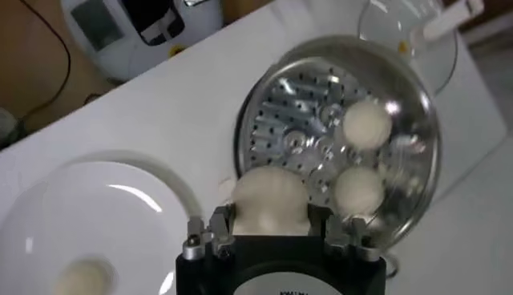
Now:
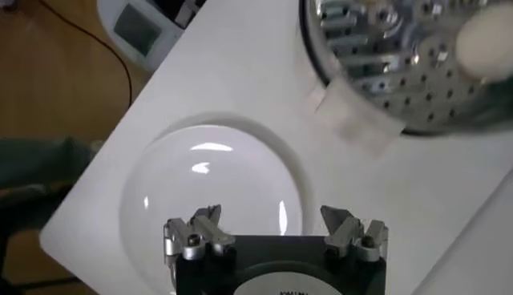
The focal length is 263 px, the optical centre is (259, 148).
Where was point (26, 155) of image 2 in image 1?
out of view
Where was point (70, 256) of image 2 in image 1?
out of view
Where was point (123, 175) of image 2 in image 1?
[21, 184]
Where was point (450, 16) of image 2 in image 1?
[338, 162]
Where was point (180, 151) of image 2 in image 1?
[95, 180]
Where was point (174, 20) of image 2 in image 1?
[140, 32]
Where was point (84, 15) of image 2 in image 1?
out of view
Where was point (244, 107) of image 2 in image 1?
[172, 159]
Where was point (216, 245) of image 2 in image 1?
on the gripper
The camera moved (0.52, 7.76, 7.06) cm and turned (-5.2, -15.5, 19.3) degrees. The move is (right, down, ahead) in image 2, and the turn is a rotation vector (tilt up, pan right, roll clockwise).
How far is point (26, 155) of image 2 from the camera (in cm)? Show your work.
In image 1: out of view, so can't triangulate
Depth ≈ 90.1 cm
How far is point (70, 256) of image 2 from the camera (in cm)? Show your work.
In image 1: out of view, so can't triangulate
Depth ≈ 47.5 cm
